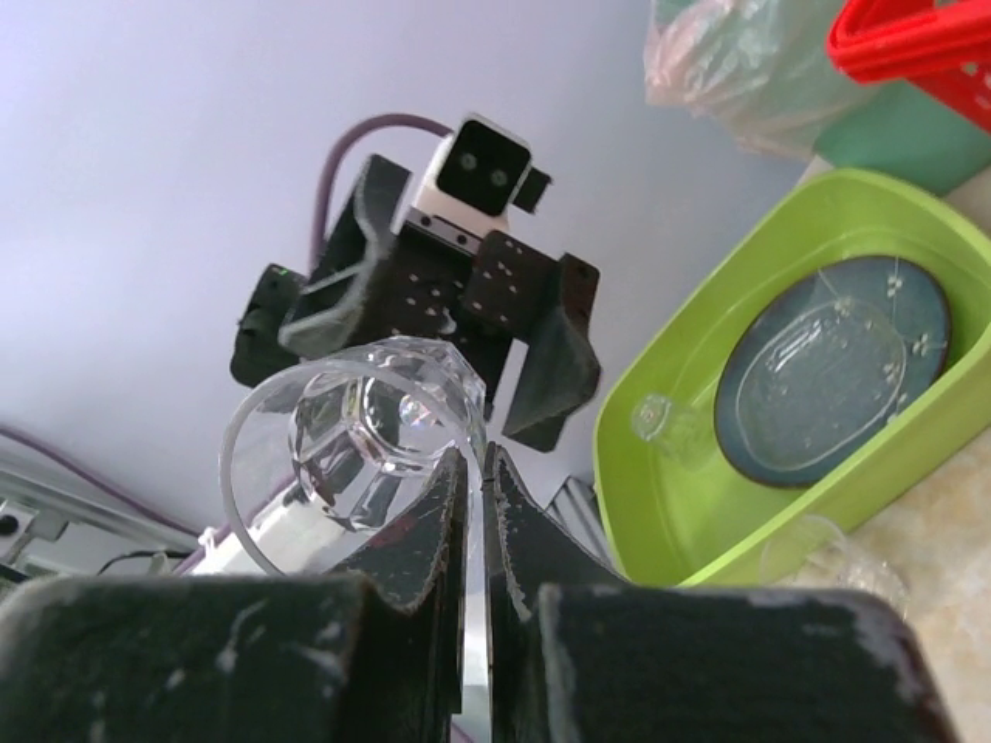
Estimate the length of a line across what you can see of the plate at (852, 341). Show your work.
Actual span: about 20.5 cm
Opposite edges: (723, 449), (933, 277)
Apparent span = sqrt((933 - 723)^2 + (449 - 277)^2) = 271 px
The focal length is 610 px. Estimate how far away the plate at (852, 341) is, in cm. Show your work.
Depth = focal length * actual span / apparent span = 610 * 20.5 / 271 = 46.1 cm
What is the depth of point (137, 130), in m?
0.60
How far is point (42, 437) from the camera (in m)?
0.69
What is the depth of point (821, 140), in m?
0.45
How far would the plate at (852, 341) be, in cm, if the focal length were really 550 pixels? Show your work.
Depth = focal length * actual span / apparent span = 550 * 20.5 / 271 = 41.6 cm
